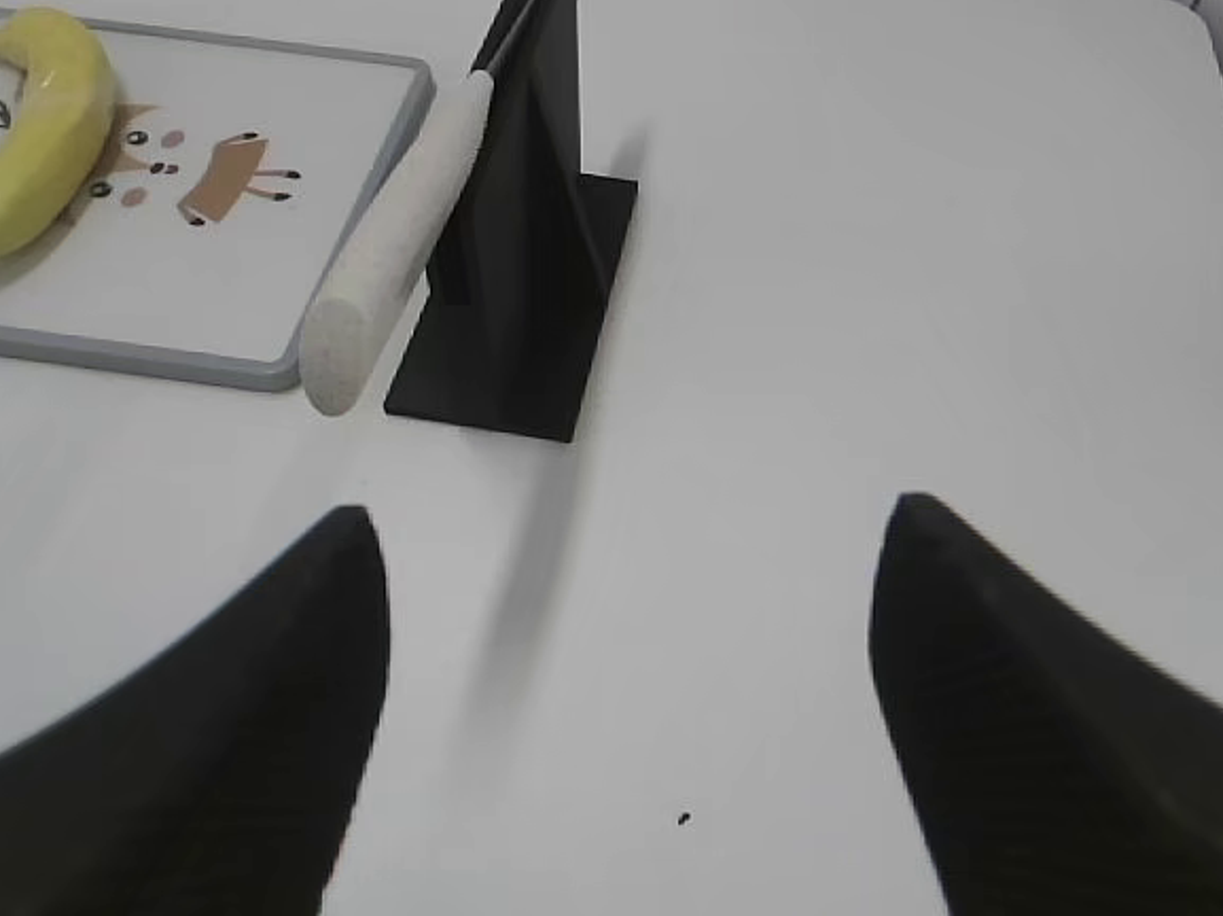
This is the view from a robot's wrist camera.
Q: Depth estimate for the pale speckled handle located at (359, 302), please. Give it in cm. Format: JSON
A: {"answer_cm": 26.0}
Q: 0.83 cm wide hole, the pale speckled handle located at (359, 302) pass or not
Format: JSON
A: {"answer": false}
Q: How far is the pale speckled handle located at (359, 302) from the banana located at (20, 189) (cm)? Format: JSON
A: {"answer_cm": 27.3}
